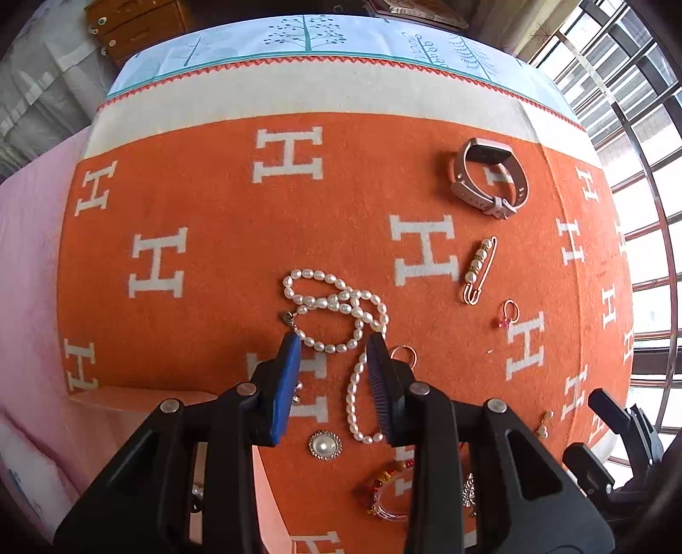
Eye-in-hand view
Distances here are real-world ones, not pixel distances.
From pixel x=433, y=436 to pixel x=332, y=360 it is 0.092 m.
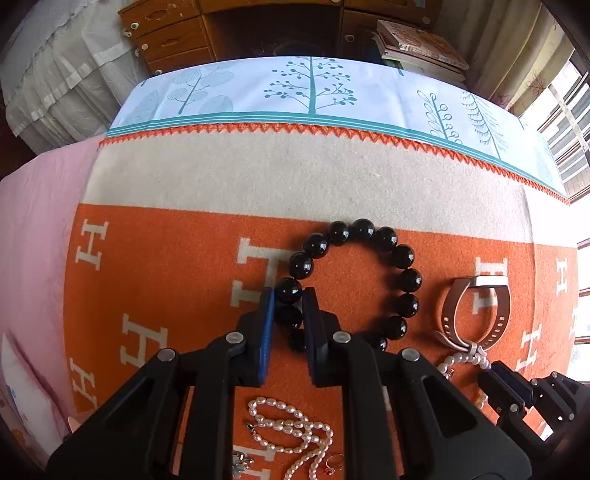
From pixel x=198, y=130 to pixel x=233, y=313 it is 0.149 m.
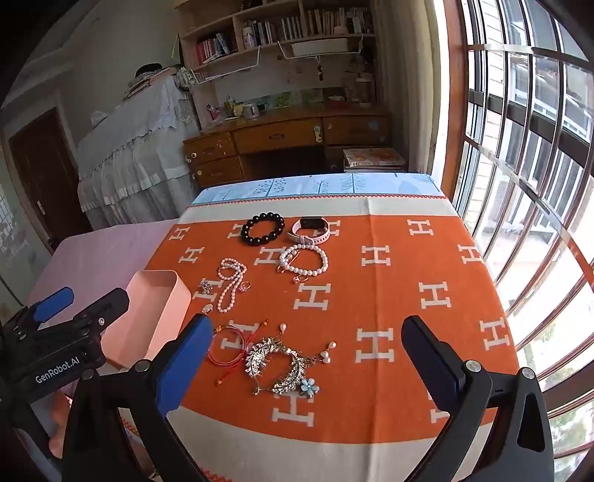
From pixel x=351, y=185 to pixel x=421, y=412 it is 0.483 m.
